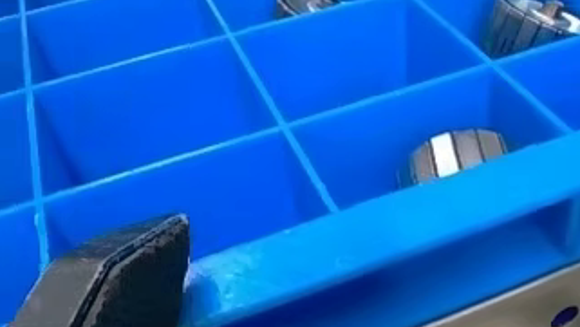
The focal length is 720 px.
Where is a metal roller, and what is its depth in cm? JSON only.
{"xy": [449, 154], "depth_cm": 15.6}
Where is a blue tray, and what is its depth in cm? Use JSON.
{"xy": [149, 100], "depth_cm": 19.5}
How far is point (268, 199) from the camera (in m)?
0.17
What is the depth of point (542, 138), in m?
0.17
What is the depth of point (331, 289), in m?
0.12
